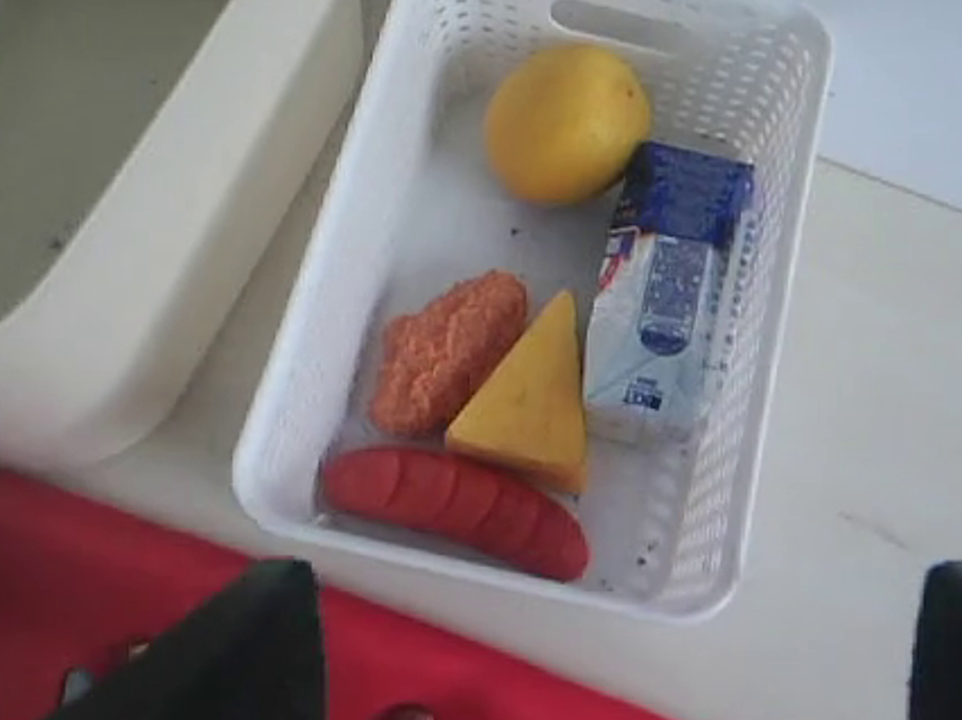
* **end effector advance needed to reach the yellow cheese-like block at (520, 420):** 0.24 meters.
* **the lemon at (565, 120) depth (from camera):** 0.39 meters.
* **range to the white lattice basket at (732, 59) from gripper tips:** 0.32 meters.
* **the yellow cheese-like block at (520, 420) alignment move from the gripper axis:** 0.03 meters to the left and 0.09 meters down.
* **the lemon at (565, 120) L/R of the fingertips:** Left.
